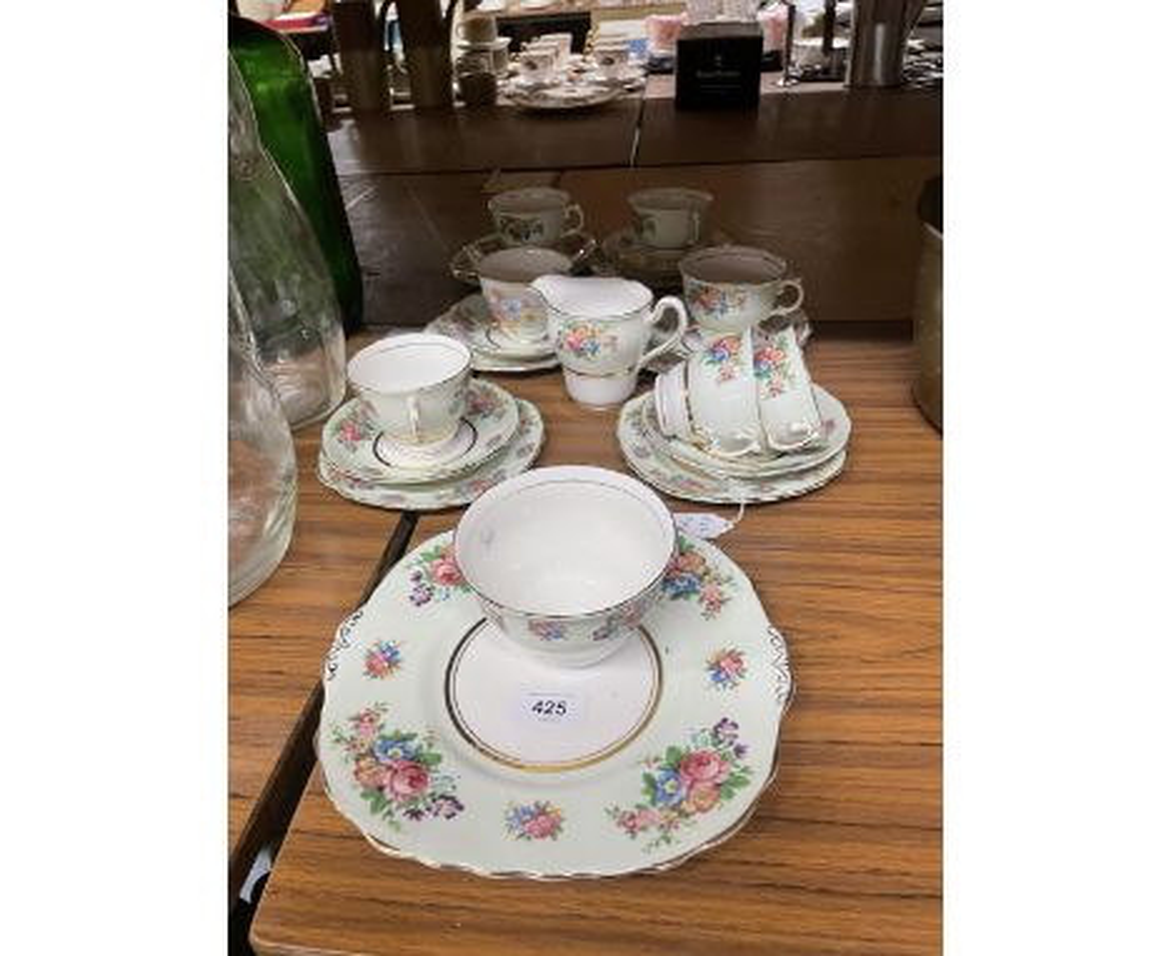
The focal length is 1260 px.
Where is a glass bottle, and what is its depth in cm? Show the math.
Position in the image: (281, 274)
Edges: (228, 58), (319, 419)
Apparent span = sqrt((319 - 228)^2 + (419 - 58)^2) = 372 px
Actual span ≈ 25.5 cm
Distance = focal length * actual span / apparent span = 1260 * 25.5 / 372 = 86.4 cm
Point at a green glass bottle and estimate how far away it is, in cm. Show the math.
Position in the image: (299, 148)
Edges: (246, 18), (361, 326)
Apparent span = sqrt((361 - 246)^2 + (326 - 18)^2) = 329 px
Actual span ≈ 23.5 cm
Distance = focal length * actual span / apparent span = 1260 * 23.5 / 329 = 90.0 cm
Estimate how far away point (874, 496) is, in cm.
77.0
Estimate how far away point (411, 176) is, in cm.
114.3
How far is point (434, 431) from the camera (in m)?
0.804
